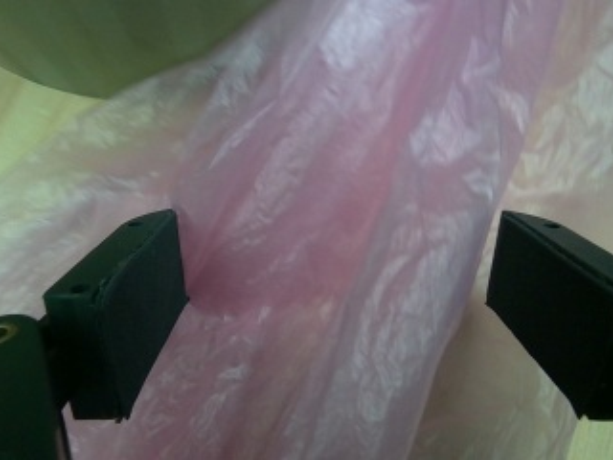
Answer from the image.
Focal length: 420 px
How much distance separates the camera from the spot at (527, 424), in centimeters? 10.2cm
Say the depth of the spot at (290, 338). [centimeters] 10.5cm
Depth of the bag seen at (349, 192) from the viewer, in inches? 4.6in
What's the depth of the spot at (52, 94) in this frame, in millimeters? 120mm
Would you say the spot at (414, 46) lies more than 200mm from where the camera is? no
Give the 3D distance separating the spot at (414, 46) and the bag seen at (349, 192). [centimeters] 5.6cm
